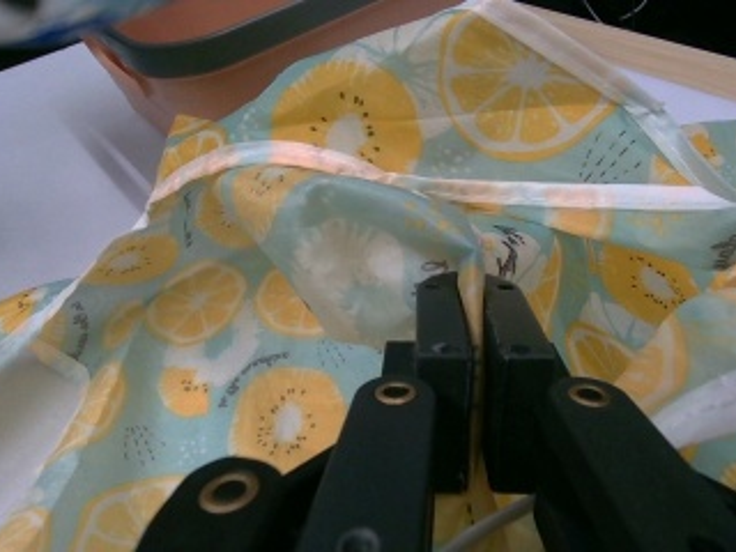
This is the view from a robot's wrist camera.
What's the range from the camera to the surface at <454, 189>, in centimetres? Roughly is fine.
The surface at <454, 189> sits about 17 centimetres away.
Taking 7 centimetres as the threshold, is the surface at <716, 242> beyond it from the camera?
yes
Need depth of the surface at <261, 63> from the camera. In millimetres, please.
It's about 263 millimetres away.
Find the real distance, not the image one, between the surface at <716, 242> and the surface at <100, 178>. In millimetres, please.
Estimated: 345 millimetres.
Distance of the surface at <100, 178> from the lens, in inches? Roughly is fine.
Approximately 13 inches.
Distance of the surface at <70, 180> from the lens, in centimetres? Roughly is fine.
Somewhere near 34 centimetres.
